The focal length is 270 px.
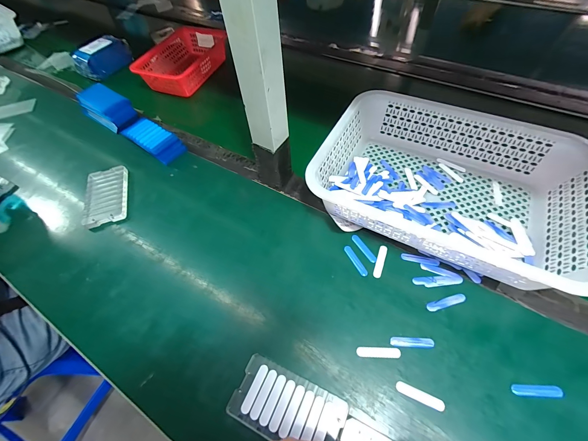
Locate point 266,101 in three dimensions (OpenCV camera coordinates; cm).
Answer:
(-3.4, -14.3, 32.5)

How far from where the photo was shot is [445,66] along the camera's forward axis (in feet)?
2.088

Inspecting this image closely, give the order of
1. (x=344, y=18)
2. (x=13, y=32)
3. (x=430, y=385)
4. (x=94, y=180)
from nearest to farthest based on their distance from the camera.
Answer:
(x=430, y=385) < (x=94, y=180) < (x=13, y=32) < (x=344, y=18)

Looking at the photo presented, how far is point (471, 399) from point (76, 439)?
1.122m

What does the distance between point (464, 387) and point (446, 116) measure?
0.397m

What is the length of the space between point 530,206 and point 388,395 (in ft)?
1.190

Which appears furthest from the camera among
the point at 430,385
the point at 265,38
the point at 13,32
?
the point at 13,32

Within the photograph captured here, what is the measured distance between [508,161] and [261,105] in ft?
1.358

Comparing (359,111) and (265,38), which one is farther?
(359,111)

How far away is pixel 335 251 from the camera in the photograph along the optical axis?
400 millimetres

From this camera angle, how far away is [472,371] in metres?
0.311

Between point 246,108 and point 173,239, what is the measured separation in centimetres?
23.6

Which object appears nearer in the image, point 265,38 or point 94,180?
point 265,38

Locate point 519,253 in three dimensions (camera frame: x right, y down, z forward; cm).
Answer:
(31.5, 4.6, 37.6)

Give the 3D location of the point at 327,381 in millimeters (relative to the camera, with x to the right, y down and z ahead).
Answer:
(39, 189, 315)

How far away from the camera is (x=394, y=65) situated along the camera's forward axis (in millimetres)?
657

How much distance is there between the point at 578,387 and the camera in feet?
0.978

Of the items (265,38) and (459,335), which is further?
(459,335)

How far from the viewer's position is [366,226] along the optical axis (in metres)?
0.403

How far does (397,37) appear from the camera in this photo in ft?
4.798

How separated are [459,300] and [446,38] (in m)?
2.000

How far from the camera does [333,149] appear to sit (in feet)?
1.389

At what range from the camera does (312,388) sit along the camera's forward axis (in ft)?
1.005
